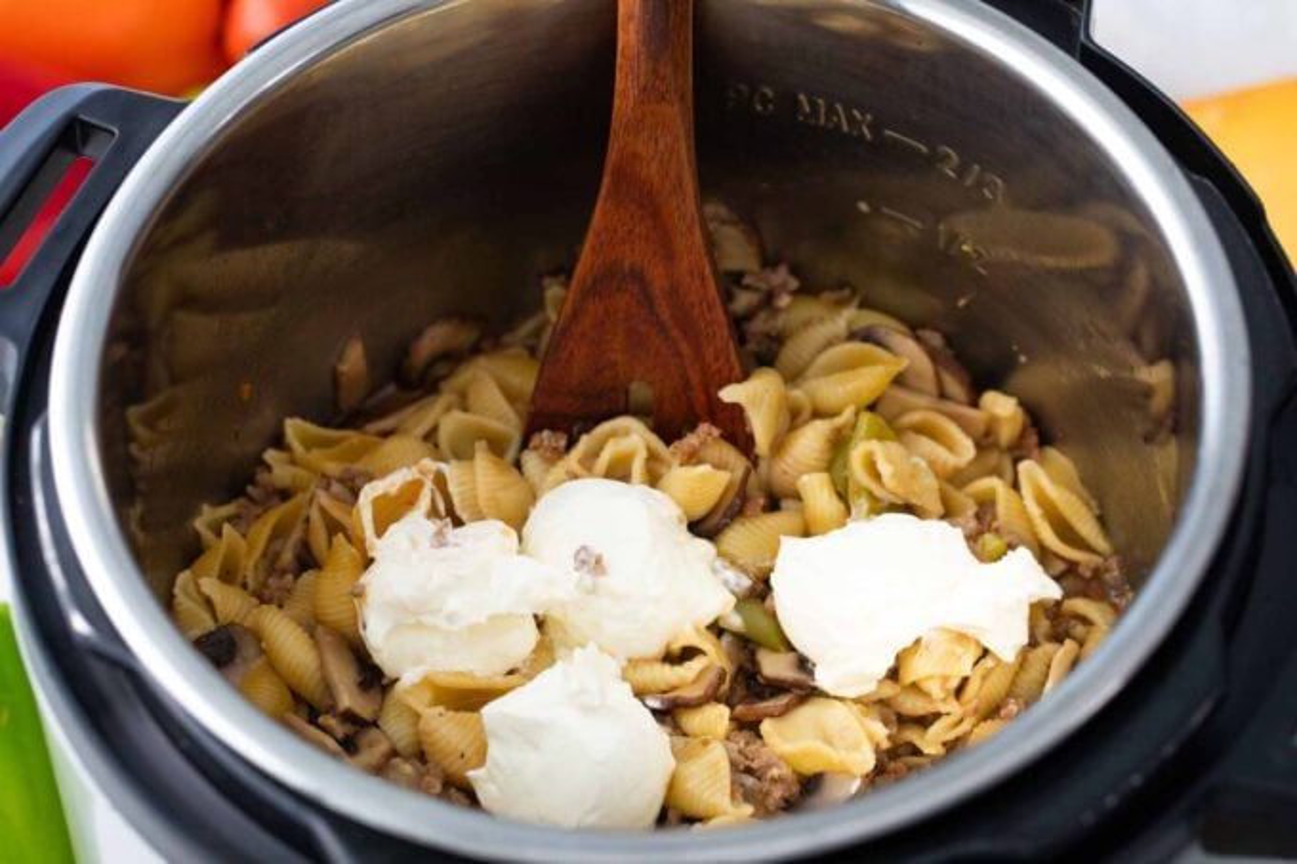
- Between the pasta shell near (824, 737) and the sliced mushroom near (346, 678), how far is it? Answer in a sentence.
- Measured point to point, the sliced mushroom near (346, 678) and the pasta shell near (824, 737) are 0.106 m apart.
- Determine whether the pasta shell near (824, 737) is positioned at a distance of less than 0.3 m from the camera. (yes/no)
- no
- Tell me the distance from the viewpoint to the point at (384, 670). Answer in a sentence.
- The z-distance from the camera to the point at (384, 670) is 0.602 m.
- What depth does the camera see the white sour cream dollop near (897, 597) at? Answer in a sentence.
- The range from the camera to the white sour cream dollop near (897, 597) is 0.596 m.
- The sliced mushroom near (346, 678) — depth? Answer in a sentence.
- In camera coordinates, the sliced mushroom near (346, 678) has a depth of 0.604 m.
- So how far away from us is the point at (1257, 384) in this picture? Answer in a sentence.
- The camera depth at the point at (1257, 384) is 0.542 m.
